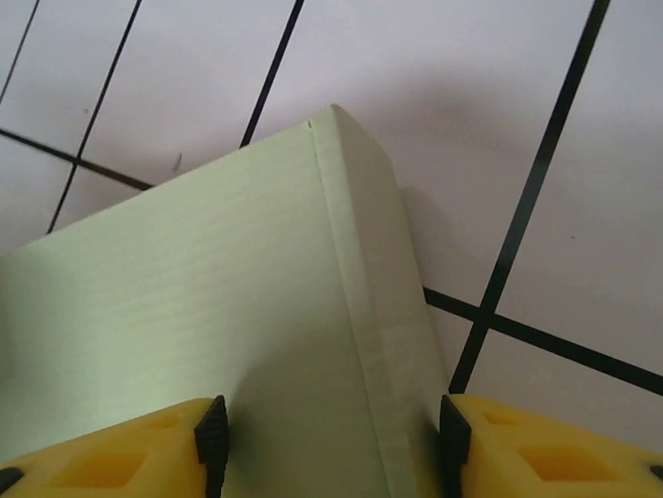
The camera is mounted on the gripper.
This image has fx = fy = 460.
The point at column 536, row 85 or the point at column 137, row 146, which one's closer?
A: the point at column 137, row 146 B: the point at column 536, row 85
B: the point at column 536, row 85
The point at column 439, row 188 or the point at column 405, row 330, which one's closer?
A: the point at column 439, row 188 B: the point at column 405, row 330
B: the point at column 405, row 330
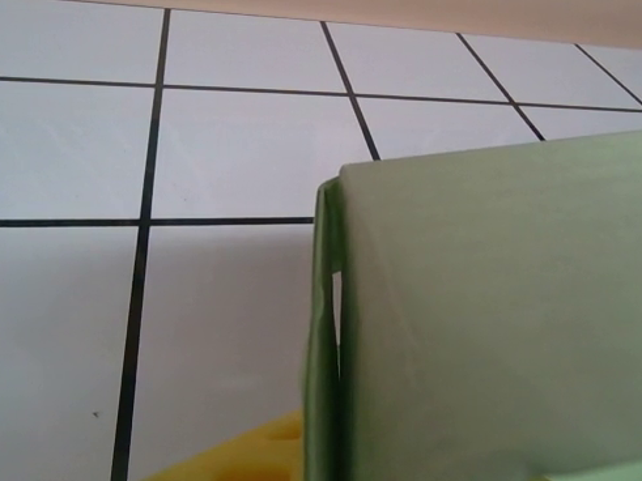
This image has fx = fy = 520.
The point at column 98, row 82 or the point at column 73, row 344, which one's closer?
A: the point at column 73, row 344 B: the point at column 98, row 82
A: the point at column 73, row 344
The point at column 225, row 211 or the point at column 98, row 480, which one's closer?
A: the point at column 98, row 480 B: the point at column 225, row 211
A: the point at column 98, row 480
